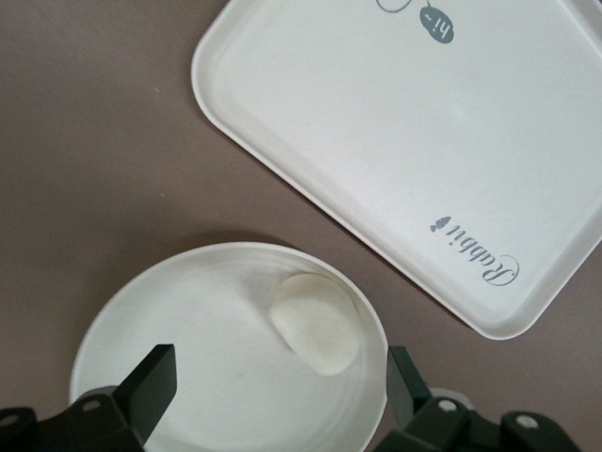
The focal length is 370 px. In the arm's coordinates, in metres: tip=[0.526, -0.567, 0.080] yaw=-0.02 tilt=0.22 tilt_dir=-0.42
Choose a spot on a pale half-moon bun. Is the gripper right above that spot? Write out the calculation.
Pale half-moon bun: pixel (316, 322)
Going straight down, the gripper lands at: (267, 316)
Gap right in the image ≈ 0.028 m
Gap up in the image ≈ -0.002 m
Image right, in the arm's axes = (cos(yaw), sin(yaw)) = (cos(-0.02), sin(-0.02)) = (1.000, -0.020)
Image up, in the arm's axes = (-sin(yaw), cos(yaw)) = (0.020, 1.000)
Move = gap right × image right + gap up × image up = 0.028 × (1.000, -0.020) + (-0.002) × (0.020, 1.000) = (0.028, -0.003) m
Target = tip + move = (0.526, -0.567) + (0.028, -0.003) = (0.554, -0.570) m
Length of the move = √(0.028² + (-0.003)²) = 0.028 m
Lined up (within 0.02 m)? 0.028 ≥ 0.02, so no
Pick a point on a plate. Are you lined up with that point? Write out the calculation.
Plate: pixel (188, 320)
Going straight down, the gripper lands at: (267, 316)
Gap right in the image ≈ -0.049 m
Gap up in the image ≈ -0.007 m
Image right, in the arm's axes = (cos(yaw), sin(yaw)) = (cos(-0.02), sin(-0.02)) = (1.000, -0.020)
Image up, in the arm's axes = (-sin(yaw), cos(yaw)) = (0.020, 1.000)
Move = gap right × image right + gap up × image up = -0.049 × (1.000, -0.020) + (-0.007) × (0.020, 1.000) = (-0.049, -0.006) m
Target = tip + move = (0.526, -0.567) + (-0.049, -0.006) = (0.477, -0.573) m
Length of the move = √((-0.049)² + (-0.006)²) = 0.049 m
Lined up (within 0.02 m)? 0.049 ≥ 0.02, so no
